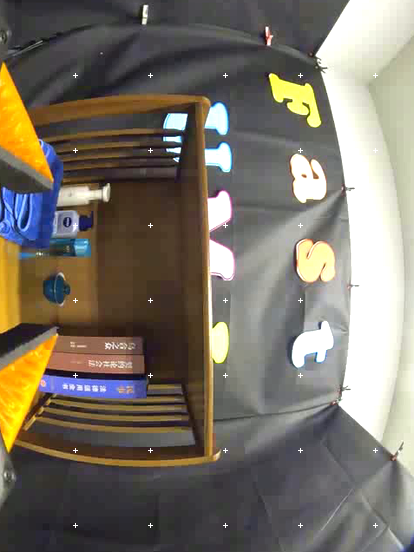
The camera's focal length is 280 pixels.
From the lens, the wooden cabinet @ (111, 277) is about 69 centimeters away.
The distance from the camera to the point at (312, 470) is 98 centimeters.
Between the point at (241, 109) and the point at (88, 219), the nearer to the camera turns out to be the point at (88, 219).
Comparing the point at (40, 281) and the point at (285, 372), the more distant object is the point at (285, 372).
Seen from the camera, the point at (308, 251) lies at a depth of 128 centimeters.
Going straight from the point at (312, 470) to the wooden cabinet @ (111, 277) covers 127 centimeters.
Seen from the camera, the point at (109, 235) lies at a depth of 69 centimeters.
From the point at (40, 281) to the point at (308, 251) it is 124 centimeters.
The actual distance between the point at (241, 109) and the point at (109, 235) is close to 93 centimeters.
